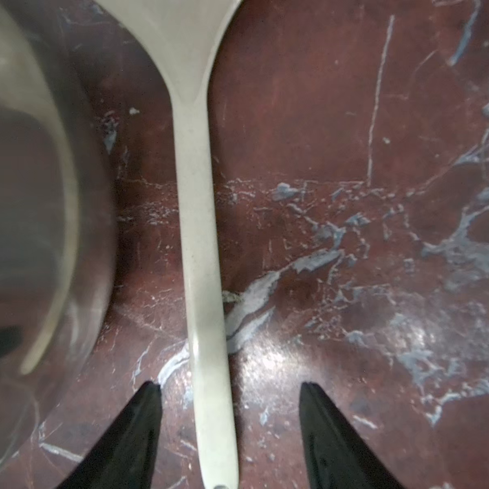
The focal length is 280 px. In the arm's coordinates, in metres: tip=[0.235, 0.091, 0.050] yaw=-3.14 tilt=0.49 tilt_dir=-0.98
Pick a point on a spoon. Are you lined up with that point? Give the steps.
Spoon: at (177, 29)
Spot straight below the gripper: (252, 344)
Gap right in the image ~ -0.032 m
Gap up in the image ~ 0.135 m
Image right, in the arm's axes = (cos(yaw), sin(yaw)) = (cos(-3.14), sin(-3.14)) = (-1.000, -0.002)
Image up, in the arm's axes = (-sin(yaw), cos(yaw)) = (0.002, -1.000)
Move = gap right * image right + gap up * image up = -0.032 * (-1.000, -0.002) + 0.135 * (0.002, -1.000) = (0.032, -0.135) m
Goal = tip + move = (0.235, 0.091) + (0.032, -0.135) = (0.267, -0.044) m
Length of the move = sqrt(0.032**2 + (-0.135)**2) = 0.139 m
Lined up (within 0.02 m)? 0.139 >= 0.02, so no
